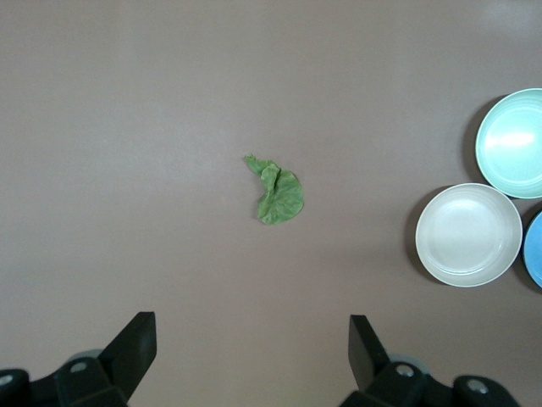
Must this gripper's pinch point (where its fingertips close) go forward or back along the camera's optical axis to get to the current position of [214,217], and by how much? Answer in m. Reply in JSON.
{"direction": "forward", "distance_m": 0.481}

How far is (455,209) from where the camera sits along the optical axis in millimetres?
621

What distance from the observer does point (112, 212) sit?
25.59 inches

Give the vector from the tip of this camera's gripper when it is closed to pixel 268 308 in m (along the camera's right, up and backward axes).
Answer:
(-0.001, -0.140, -0.495)

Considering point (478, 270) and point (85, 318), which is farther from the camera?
point (85, 318)

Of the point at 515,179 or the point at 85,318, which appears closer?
the point at 515,179

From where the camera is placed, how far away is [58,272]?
26.21 inches

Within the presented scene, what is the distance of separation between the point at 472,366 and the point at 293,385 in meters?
0.363

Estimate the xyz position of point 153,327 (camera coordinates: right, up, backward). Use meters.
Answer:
(-0.057, -0.057, -0.154)

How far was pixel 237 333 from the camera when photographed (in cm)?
66.6

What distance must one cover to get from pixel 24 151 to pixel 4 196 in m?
0.101

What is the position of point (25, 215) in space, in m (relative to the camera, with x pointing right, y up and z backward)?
(-0.500, -0.017, -0.656)

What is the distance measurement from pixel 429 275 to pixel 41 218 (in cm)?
78.4

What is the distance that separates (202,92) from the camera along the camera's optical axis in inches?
24.48

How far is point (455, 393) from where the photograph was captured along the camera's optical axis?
0.318ft

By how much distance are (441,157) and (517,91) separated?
0.536ft

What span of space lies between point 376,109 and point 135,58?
1.528 ft

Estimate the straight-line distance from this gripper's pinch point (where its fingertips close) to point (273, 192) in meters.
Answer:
0.479

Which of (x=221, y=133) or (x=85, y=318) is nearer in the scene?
(x=221, y=133)

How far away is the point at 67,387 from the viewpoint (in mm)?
99

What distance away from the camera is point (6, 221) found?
0.659m

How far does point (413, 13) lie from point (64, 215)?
774 millimetres

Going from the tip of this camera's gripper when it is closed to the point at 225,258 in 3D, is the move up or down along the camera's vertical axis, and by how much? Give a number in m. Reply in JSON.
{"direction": "down", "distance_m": 0.039}

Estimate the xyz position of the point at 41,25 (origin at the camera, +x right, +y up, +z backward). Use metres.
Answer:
(-0.441, 0.345, -0.618)

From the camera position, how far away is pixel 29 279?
26.35 inches
